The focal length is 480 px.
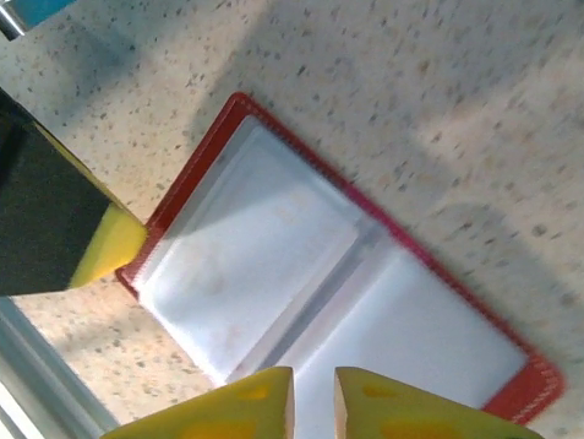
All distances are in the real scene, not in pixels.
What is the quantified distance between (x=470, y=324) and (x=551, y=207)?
0.05m

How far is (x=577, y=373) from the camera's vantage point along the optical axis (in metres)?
0.15

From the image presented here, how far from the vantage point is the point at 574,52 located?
14.8 centimetres

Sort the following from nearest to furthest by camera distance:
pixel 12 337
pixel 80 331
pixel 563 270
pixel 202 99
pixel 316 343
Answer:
pixel 563 270, pixel 316 343, pixel 202 99, pixel 80 331, pixel 12 337

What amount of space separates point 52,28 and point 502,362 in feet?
0.83

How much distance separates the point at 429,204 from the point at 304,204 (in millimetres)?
45

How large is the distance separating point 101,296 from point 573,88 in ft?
0.71

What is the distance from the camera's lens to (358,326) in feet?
0.56

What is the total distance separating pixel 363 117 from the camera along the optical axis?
7.00 inches

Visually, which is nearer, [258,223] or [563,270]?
[563,270]

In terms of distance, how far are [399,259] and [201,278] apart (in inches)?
3.22

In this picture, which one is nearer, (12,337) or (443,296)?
(443,296)

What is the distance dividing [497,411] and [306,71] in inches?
5.47

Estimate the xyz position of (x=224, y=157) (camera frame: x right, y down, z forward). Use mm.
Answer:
(-27, -25, 193)

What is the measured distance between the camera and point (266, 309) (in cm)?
18.7

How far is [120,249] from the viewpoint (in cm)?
18.7

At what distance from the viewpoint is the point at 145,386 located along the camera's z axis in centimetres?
22.8

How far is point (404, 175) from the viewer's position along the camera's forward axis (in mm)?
173

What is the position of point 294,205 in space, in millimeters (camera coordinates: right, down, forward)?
(1, -5, 179)

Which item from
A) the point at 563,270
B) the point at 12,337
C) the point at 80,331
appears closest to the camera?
the point at 563,270

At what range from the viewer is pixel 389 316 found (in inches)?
6.60

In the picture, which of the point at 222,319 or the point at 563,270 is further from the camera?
the point at 222,319

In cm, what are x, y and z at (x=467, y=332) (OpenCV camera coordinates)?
(5.9, 3.8, 15.9)
